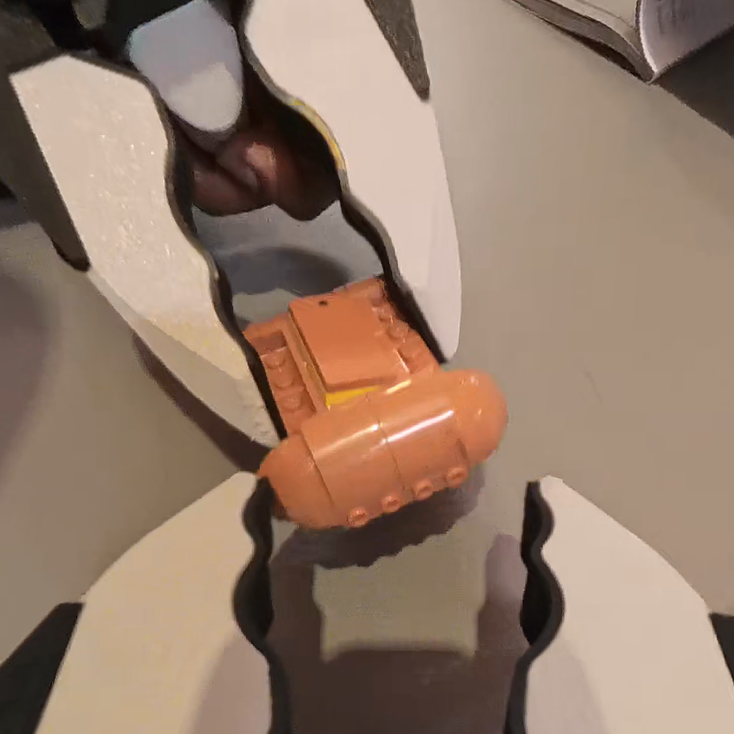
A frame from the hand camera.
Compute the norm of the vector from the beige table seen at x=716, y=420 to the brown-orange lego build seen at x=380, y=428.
~119 millimeters
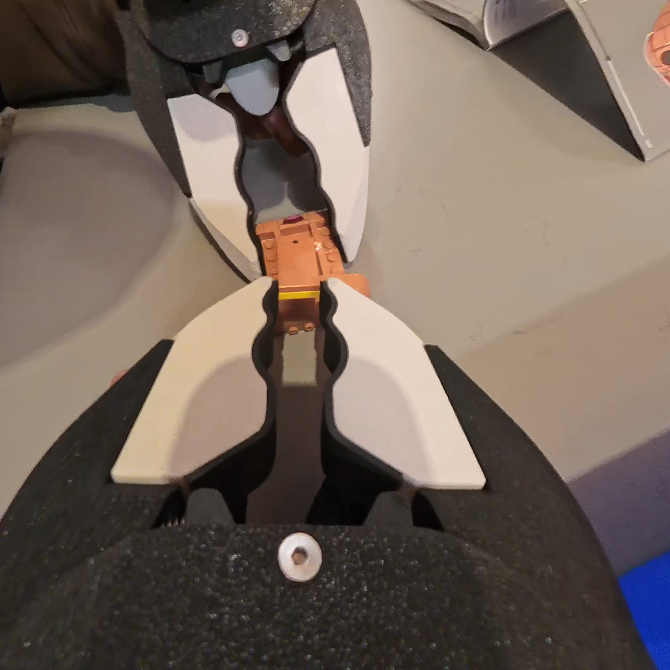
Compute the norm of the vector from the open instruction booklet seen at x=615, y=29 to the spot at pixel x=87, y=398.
~349 millimeters
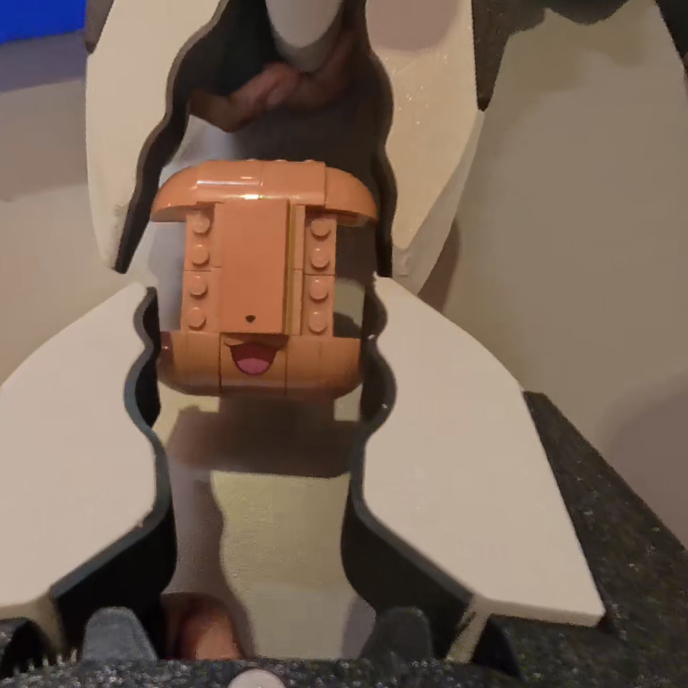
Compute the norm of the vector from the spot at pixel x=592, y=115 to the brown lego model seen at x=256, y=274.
~203 millimeters
